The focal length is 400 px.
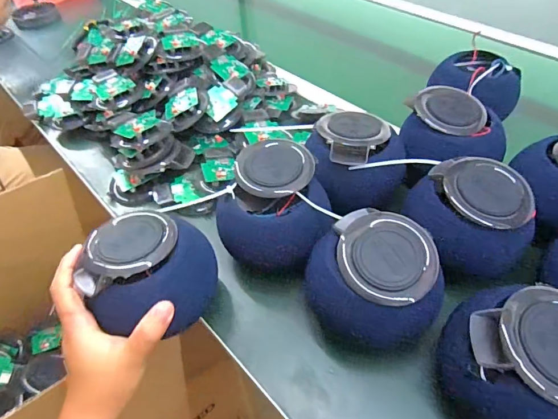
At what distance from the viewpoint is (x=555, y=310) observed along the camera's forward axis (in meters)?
0.316

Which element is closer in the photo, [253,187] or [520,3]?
[253,187]

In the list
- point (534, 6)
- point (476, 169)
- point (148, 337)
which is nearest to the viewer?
point (148, 337)

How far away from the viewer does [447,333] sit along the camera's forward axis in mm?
394

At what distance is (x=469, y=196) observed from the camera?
0.412m

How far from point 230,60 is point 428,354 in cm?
55.8

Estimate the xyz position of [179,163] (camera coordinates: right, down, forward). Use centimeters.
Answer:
(-14.5, -6.7, 57.8)

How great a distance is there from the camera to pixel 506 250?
0.417m

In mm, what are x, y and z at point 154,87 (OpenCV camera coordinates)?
(-211, -206, 668)

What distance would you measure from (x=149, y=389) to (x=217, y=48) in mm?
568

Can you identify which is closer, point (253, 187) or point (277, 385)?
point (277, 385)

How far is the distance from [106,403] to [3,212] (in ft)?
1.572

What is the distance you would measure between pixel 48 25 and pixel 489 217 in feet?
3.857

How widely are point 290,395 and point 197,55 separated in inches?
22.19

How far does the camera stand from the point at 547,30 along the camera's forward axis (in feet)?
3.875

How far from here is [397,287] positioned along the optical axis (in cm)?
35.7

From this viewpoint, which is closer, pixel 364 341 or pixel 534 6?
pixel 364 341

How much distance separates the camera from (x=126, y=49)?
69.0 centimetres

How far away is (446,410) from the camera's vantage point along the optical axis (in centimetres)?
37.5

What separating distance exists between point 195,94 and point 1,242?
0.438 metres

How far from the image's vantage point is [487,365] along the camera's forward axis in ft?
1.031

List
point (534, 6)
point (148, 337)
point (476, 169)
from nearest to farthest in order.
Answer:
point (148, 337) < point (476, 169) < point (534, 6)

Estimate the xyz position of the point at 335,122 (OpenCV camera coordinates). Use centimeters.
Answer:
(7.2, -11.2, 50.8)
